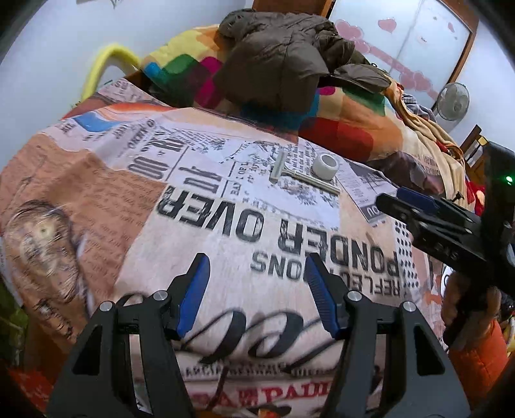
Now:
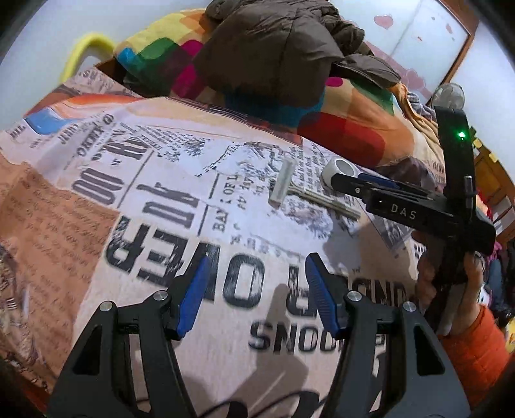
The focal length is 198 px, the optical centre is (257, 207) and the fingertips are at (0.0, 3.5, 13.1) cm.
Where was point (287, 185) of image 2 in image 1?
[281, 168]
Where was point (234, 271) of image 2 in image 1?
[244, 218]
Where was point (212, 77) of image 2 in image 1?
[229, 94]
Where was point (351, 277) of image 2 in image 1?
[330, 233]
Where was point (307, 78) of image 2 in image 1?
[299, 92]
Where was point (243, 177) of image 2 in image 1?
[252, 163]
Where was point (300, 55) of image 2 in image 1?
[293, 74]
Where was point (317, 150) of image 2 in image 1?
[309, 147]
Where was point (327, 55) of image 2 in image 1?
[313, 73]
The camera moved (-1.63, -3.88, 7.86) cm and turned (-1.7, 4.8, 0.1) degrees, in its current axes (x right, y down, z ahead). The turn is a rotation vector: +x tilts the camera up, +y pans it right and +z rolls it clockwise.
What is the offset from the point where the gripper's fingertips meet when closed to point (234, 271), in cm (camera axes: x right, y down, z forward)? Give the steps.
Same point in image 1: (244, 218)
Lens distortion: small
Without the rotation = (244, 218) rotated by (1.7, -4.8, -0.1) degrees = (227, 212)
Disparity in y = 212 - 271 = -59 px
Pixels from centre = 212 - 207 = 5 px
Depth = (focal length * move down - pixels from centre * move ahead) / disparity = (198 * (-3.88) - 5 * 7.86) / (-59) = (-768.24 - 39.3) / (-59) = -807.54 / (-59) = 13.7 cm
Right of the camera ≈ -1.7 cm
Down from the camera ≈ 4.6 cm
Offset = (right, down, depth) - fingertips = (-1.7, 4.6, 13.7) - (0.0, 3.5, 13.1) = (-1.7, 1.1, 0.6) cm
Would the fingertips close on that exact spot? maybe
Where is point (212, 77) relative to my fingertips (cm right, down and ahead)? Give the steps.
Same point in image 1: (229, 94)
Lens distortion: too large to triangulate
Estimated depth ≈ 25.0 cm
Right of the camera ≈ -6.9 cm
Down from the camera ≈ -19.8 cm
Offset = (right, down, depth) - fingertips = (-6.9, -19.8, 25.0) - (0.0, 3.5, 13.1) = (-6.9, -23.3, 11.9) cm
Would the fingertips close on that exact spot? no
